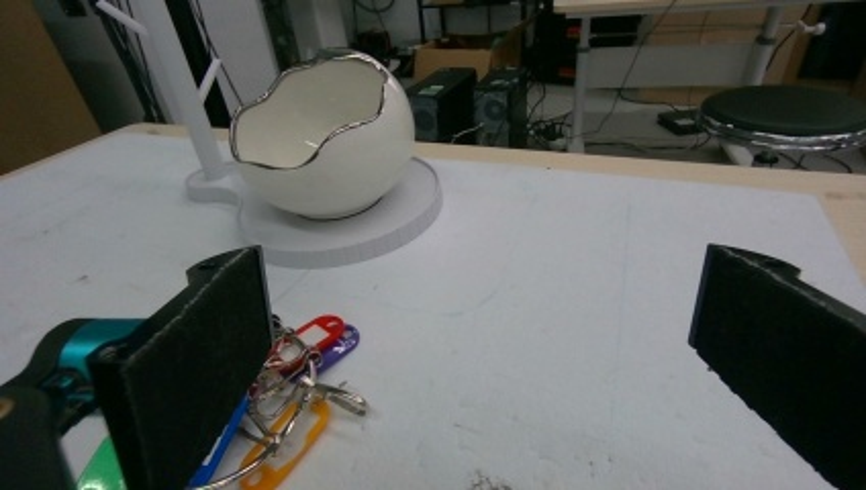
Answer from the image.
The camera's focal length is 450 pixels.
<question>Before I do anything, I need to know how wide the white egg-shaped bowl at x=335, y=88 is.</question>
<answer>about 0.123 m</answer>
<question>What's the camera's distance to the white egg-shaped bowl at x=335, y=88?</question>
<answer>about 0.355 m</answer>
